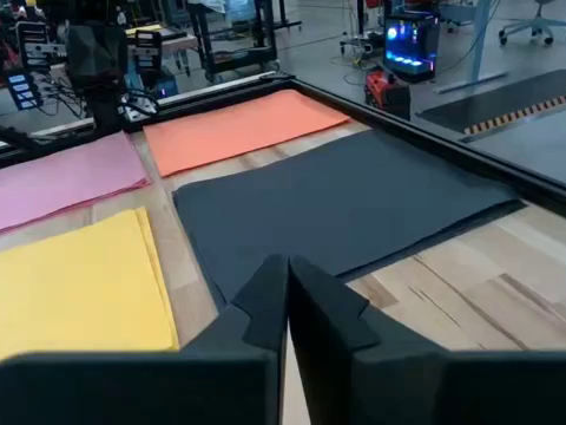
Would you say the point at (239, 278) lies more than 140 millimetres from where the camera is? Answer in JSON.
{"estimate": true}

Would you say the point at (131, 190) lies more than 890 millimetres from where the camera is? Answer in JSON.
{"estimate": false}

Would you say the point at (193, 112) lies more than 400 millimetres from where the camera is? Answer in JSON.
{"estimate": true}

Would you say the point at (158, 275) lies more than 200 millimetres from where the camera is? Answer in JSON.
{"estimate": true}

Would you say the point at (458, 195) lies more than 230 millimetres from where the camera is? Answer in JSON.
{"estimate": true}

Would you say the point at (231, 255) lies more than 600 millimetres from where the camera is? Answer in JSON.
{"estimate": false}

